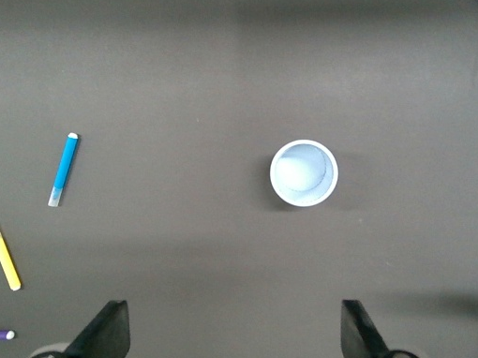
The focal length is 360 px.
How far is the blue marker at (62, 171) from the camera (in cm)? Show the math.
True span ≈ 13.7 cm
Endpoints: (52, 207), (74, 133)
Span in pixels = √((74 − 52)² + (207 − 133)²) = 77 px
Distance from the camera = focal length × true span / span in pixels = 360 × 13.7 / 77 = 64.1 cm
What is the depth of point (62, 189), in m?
0.626
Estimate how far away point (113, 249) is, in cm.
63.4
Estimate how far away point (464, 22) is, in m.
0.537
